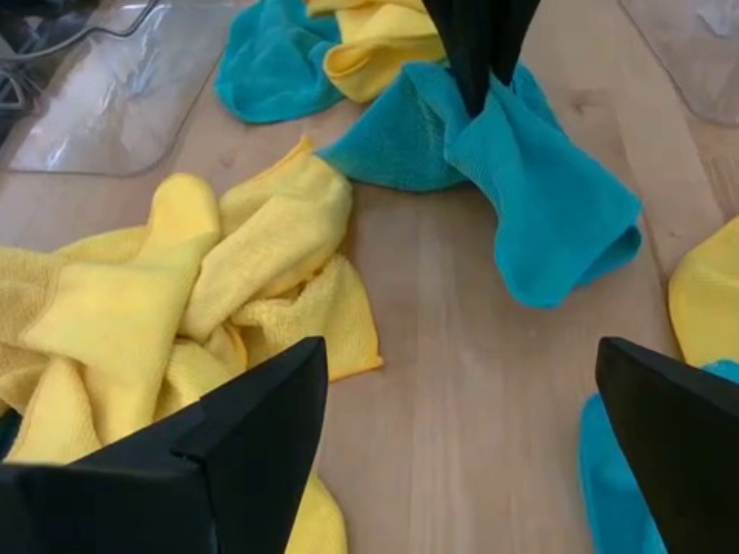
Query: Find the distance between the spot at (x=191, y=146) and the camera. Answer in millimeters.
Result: 401
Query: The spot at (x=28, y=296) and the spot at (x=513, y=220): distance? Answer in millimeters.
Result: 255
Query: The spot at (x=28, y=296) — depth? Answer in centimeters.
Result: 28.1
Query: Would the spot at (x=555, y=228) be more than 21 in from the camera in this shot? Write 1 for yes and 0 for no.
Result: 0
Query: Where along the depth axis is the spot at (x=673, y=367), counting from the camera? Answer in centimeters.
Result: 8.3
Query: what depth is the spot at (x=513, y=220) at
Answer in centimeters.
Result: 22.5
